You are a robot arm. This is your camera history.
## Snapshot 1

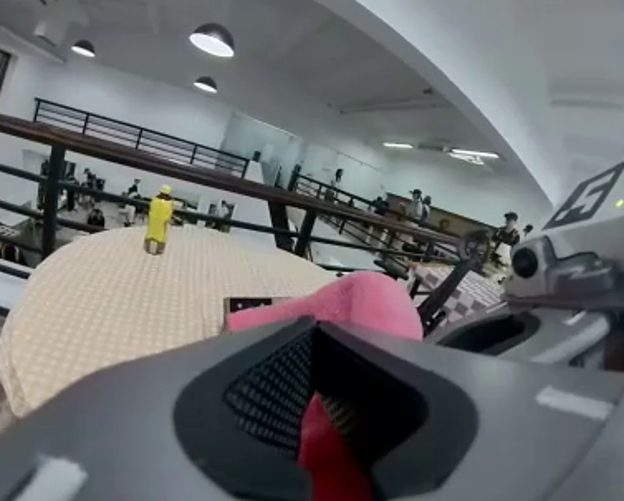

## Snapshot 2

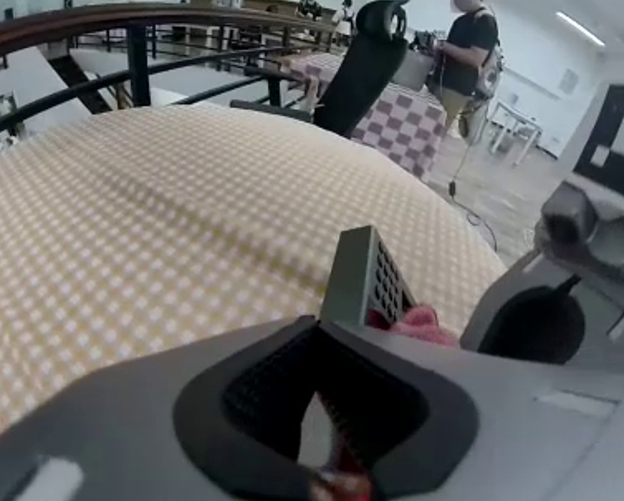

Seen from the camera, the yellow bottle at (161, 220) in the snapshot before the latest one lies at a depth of 0.67 m.
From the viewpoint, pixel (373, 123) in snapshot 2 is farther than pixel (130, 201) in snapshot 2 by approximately 0.97 m.
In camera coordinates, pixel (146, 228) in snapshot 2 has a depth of 0.27 m.
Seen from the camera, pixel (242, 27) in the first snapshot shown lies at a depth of 3.60 m.
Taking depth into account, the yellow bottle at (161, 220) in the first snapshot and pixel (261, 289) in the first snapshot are 0.37 m apart.
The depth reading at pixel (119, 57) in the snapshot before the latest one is 3.76 m.
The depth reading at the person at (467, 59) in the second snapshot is 1.10 m.
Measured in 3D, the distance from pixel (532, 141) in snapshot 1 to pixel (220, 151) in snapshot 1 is 6.85 m.
